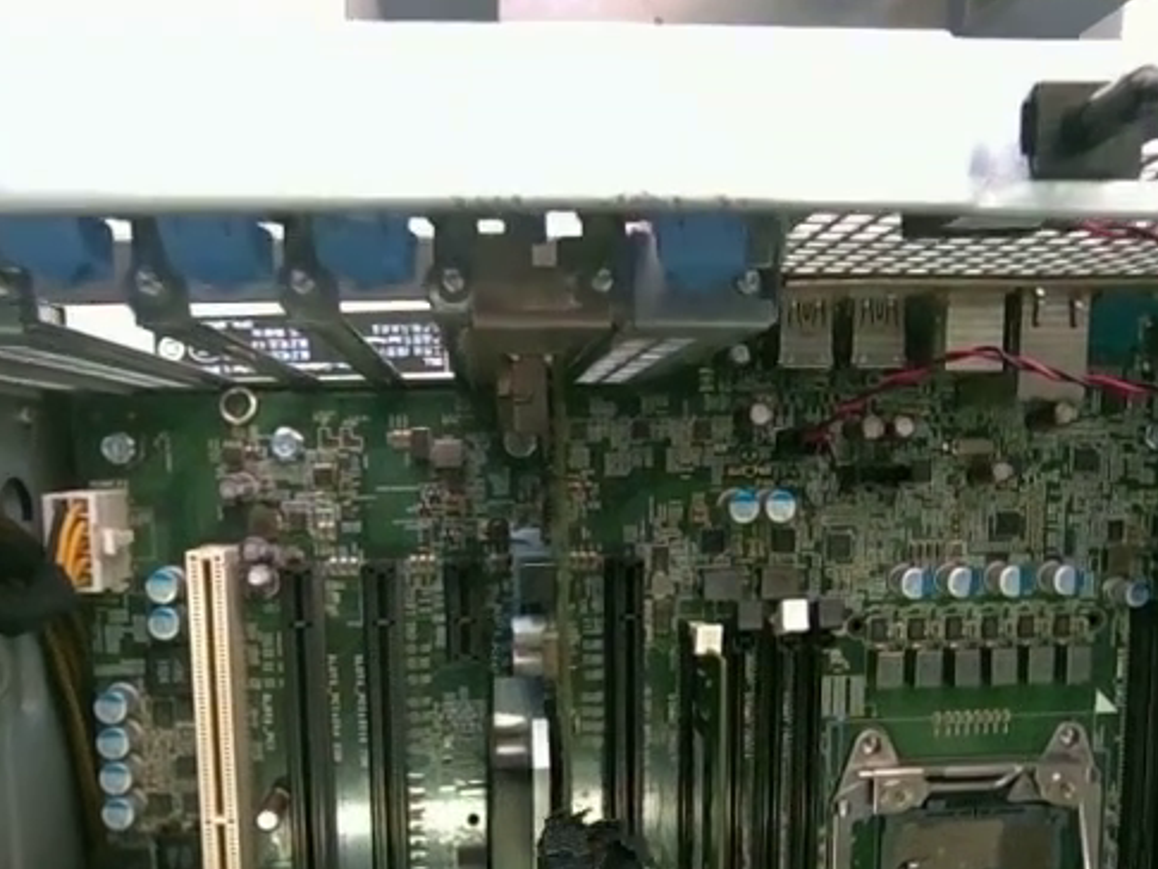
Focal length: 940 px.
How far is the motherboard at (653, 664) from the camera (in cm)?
25.1
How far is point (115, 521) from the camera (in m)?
0.23
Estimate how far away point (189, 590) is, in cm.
22.6
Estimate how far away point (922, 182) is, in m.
0.09
